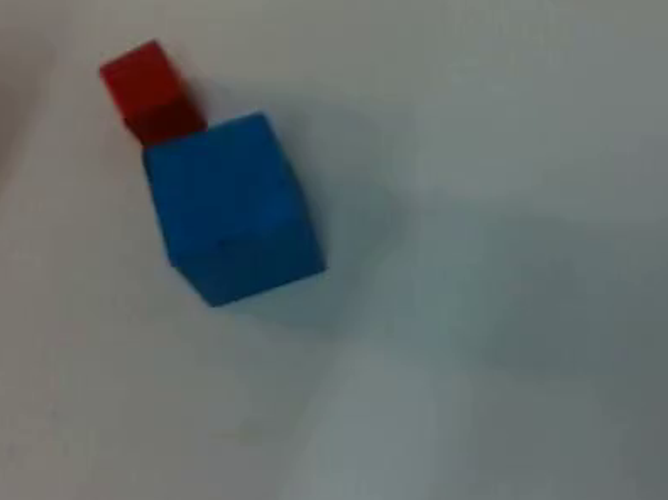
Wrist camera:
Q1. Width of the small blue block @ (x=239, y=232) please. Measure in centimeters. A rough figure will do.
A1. ~5 cm

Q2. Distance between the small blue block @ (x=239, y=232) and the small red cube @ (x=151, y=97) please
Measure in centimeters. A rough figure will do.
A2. ~9 cm

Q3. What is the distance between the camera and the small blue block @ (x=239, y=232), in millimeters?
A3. ~360 mm

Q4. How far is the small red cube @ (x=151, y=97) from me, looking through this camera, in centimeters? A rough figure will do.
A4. ~41 cm

